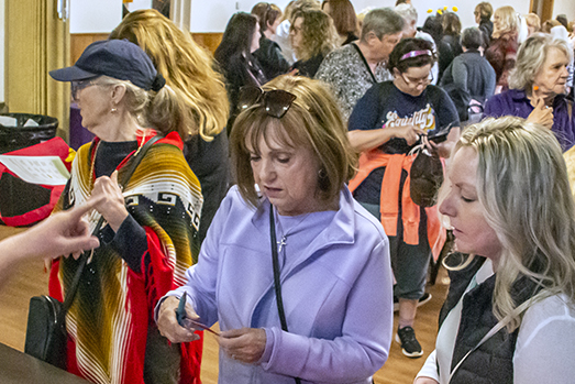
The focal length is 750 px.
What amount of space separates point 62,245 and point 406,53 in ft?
7.80

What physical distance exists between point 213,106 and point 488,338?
1878 mm

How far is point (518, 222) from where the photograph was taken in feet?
4.56

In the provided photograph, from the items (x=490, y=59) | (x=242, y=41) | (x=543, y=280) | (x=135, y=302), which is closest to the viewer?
(x=543, y=280)

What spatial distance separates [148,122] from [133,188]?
0.26 meters

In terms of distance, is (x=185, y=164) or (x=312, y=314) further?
(x=185, y=164)

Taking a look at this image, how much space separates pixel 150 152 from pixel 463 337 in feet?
4.05

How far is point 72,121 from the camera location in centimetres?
618

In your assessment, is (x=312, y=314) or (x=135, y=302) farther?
(x=135, y=302)

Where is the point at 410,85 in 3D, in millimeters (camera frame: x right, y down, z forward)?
(589, -510, 3647)

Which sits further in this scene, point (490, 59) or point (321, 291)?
point (490, 59)

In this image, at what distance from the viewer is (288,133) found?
1.76 meters

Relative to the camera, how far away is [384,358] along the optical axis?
1721mm

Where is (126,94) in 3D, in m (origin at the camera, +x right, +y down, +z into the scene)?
(-0.51, -0.31, 2.36)

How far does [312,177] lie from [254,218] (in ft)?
0.58

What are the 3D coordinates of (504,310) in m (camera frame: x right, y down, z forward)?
(0.39, 0.21, 1.35)

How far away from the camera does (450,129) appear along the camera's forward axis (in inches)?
149

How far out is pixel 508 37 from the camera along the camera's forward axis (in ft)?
23.2

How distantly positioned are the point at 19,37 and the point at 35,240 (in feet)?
16.7

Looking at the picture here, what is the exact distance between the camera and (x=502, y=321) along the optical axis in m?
1.34

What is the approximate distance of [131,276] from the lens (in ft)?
7.23

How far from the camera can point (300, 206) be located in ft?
5.93

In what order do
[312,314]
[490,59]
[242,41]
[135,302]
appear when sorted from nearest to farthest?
[312,314] → [135,302] → [242,41] → [490,59]
